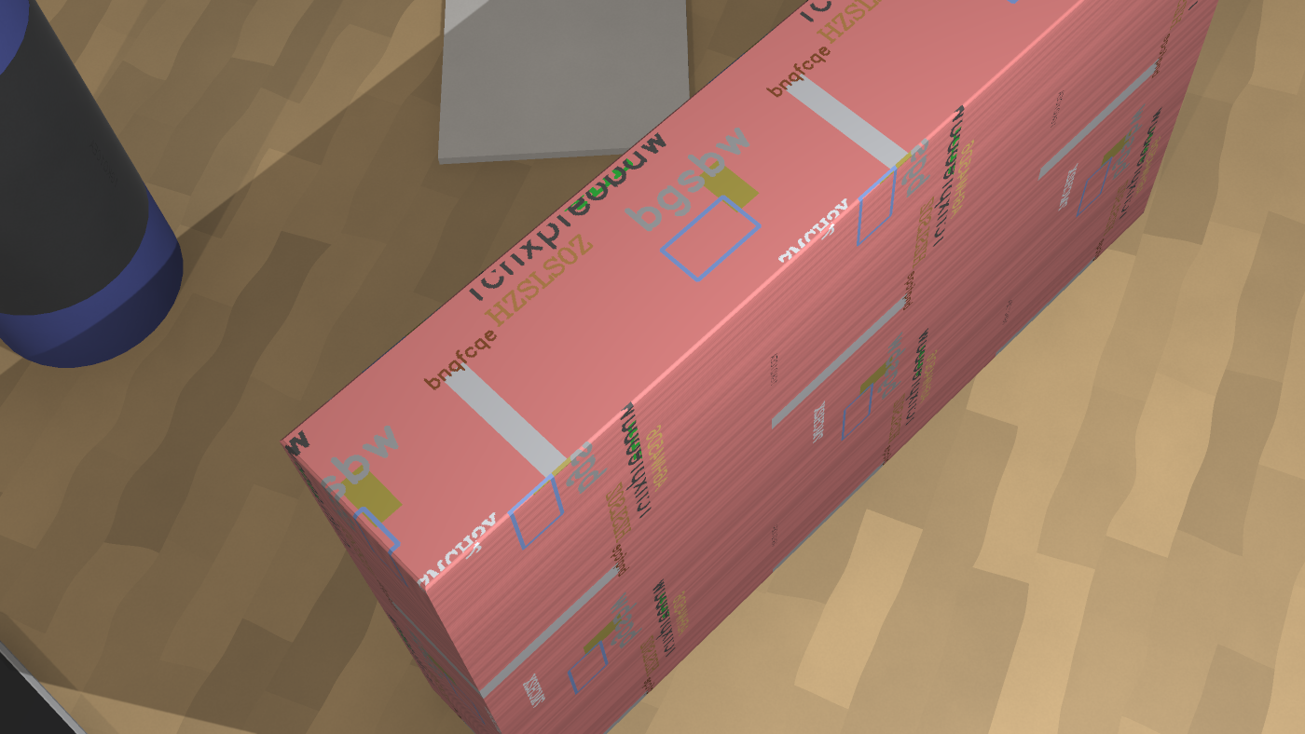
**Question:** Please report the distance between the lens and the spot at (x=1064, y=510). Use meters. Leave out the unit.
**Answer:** 0.571

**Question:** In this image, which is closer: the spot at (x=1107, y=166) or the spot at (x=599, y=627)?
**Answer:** spot at (x=599, y=627)

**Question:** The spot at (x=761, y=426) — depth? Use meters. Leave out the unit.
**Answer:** 0.459

